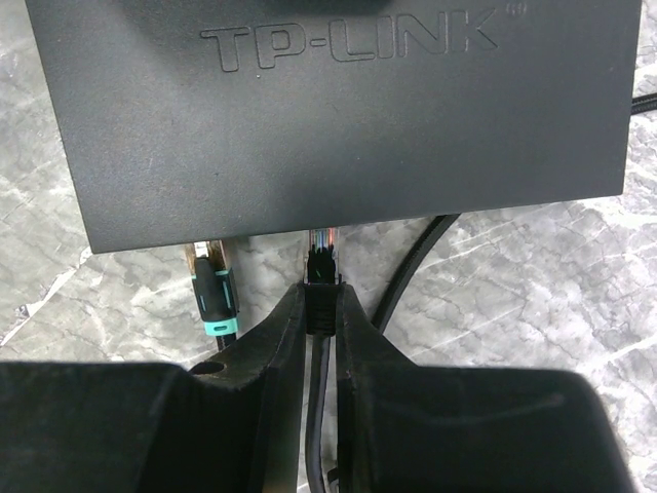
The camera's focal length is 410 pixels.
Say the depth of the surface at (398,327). ~16.1cm
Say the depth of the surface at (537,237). ~15.9cm
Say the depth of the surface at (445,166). ~11.6cm
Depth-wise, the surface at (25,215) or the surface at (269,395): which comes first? the surface at (269,395)
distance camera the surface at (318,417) ~15.4cm
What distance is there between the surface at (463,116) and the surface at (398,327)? ~8.5cm
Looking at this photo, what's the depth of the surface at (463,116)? ~11.3cm
